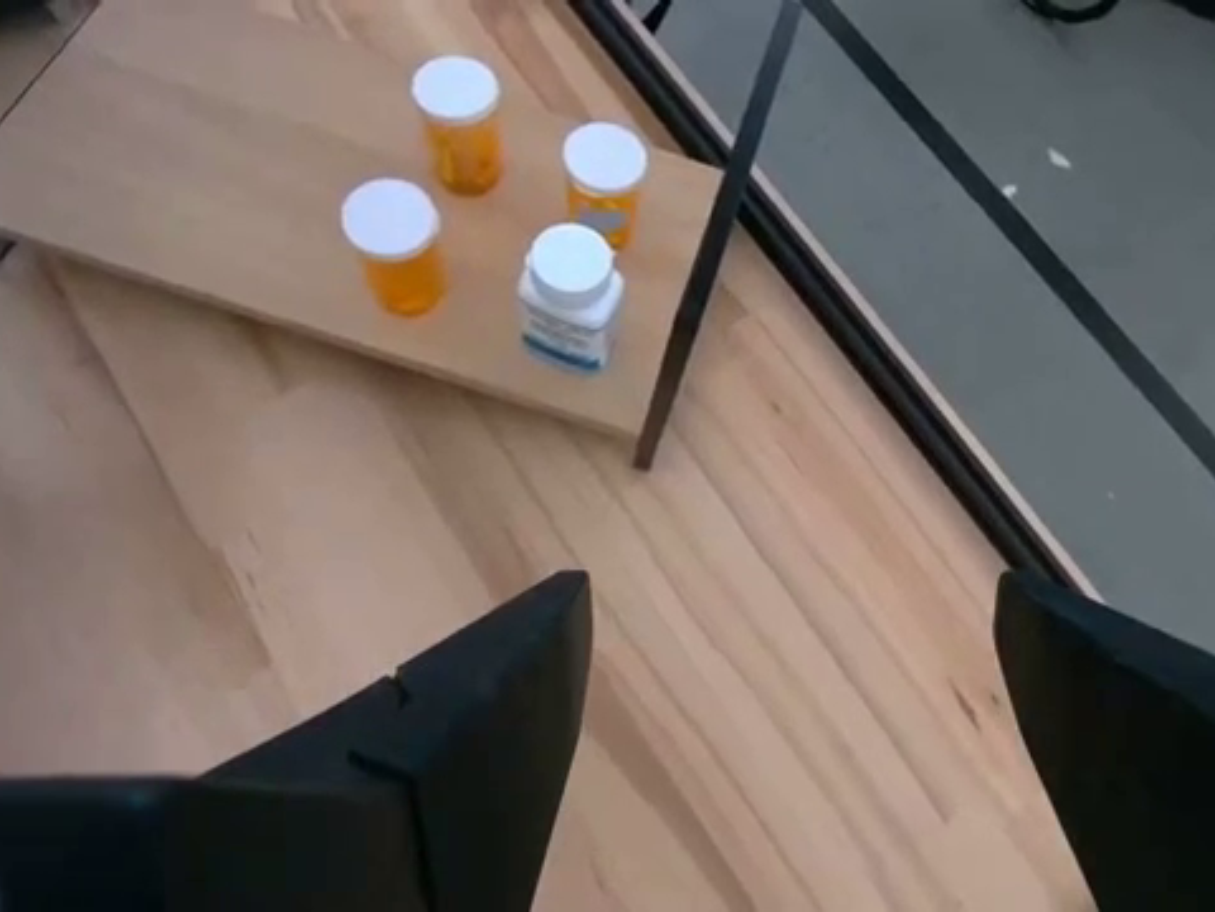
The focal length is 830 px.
What is the longest dimension of the orange bottle seen at [391, 214]? In m, please. Roughly is fine. Leave out the unit.
Answer: 0.07
What's the as-the-crow-flies distance from the white bottle seen at [570, 287] to the orange bottle seen at [391, 214]? In m, please. Roughly is fine. Leave out the unit.
Answer: 0.10
Width across the white bottle seen at [570, 287], please. In m, please. Roughly is fine. Leave out the unit.
Answer: 0.05
